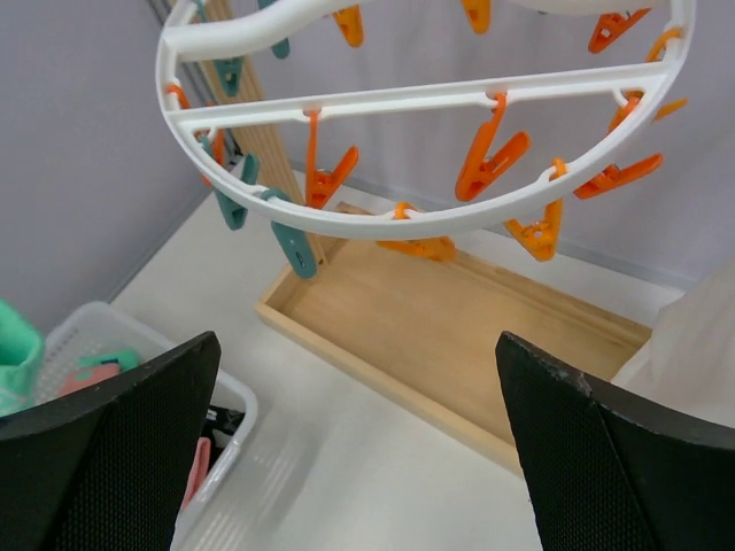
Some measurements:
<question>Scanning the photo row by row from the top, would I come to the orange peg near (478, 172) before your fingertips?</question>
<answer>yes</answer>
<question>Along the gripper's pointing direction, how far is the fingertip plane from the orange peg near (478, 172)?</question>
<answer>about 5.9 inches</answer>
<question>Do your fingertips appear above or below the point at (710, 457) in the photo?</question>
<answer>above</answer>
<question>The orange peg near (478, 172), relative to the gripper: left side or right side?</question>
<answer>right</answer>
